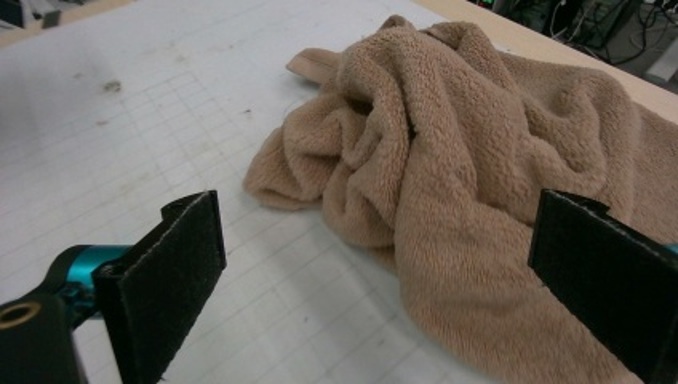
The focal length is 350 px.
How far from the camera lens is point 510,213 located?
179 mm

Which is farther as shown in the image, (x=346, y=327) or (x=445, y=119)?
(x=346, y=327)

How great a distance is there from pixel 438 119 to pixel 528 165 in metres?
0.06

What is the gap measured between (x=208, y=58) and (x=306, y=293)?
285mm

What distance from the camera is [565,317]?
0.16 metres

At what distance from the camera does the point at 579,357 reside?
6.37 inches

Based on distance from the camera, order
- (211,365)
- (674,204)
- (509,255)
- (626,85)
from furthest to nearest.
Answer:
(626,85), (674,204), (211,365), (509,255)

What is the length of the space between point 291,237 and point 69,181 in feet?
0.64

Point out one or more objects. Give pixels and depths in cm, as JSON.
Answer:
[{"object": "towel", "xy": [456, 168], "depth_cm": 16.5}]

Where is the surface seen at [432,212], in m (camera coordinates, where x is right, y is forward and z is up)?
(0.044, 0.164, -0.010)

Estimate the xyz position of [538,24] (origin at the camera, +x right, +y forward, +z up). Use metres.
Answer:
(0.814, 1.407, 0.680)

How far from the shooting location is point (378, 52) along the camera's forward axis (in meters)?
0.18

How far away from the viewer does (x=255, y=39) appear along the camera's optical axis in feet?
1.27

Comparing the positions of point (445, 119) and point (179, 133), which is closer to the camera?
point (445, 119)

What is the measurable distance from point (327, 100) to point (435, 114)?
77 millimetres

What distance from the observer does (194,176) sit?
27.1 centimetres

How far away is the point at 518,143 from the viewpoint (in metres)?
0.18

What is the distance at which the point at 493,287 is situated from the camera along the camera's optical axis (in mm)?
162
